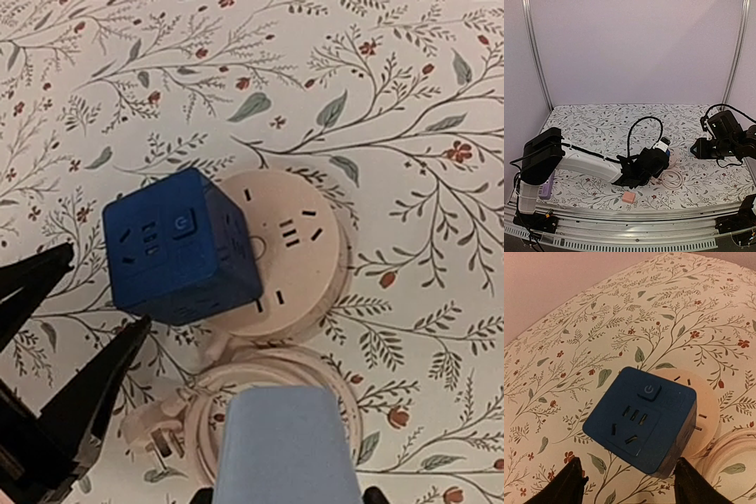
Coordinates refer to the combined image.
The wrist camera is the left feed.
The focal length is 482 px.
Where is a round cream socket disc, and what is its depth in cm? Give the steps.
Pixel: (296, 265)
Edges: (275, 339), (287, 171)
Size in pixels = √((287 - 275)² + (339 - 171)²) = 168 px
Real size ≈ 9.7 cm
Distance = focal length · real size / size in pixels = 482 · 9.7 / 168 = 27.8 cm
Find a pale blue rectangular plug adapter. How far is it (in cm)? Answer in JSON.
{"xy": [284, 483], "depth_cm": 7.3}
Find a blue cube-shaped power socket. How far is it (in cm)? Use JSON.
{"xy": [180, 262], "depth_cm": 21.7}
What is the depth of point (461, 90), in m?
0.294
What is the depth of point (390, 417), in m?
0.256
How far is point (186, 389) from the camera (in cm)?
29.4
